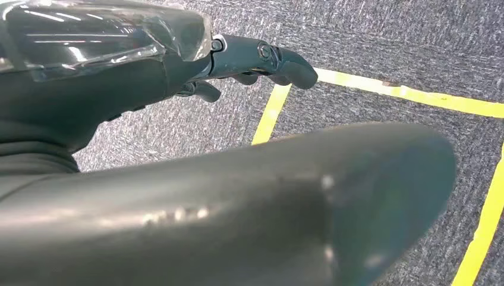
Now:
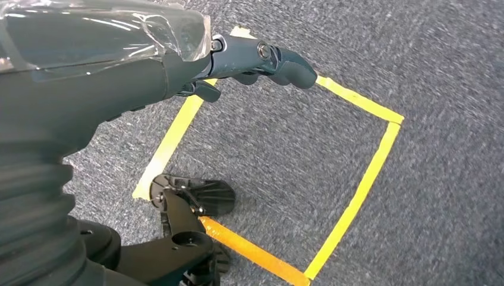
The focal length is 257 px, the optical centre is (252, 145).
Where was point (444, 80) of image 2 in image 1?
out of view
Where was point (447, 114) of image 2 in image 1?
out of view
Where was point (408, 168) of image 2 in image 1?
out of view
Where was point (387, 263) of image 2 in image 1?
out of view
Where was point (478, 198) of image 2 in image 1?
out of view
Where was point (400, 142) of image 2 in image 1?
out of view
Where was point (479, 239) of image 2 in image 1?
out of view
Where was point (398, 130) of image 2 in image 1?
out of view
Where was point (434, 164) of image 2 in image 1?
out of view
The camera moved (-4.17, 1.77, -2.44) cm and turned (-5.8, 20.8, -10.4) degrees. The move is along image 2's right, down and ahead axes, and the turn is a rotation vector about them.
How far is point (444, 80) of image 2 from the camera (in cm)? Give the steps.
Same point in image 1: out of view, so can't triangulate
Depth by eye ~ 44.4 cm
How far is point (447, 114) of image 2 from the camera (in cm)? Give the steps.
Same point in image 1: out of view, so can't triangulate
Depth by eye ~ 44.6 cm
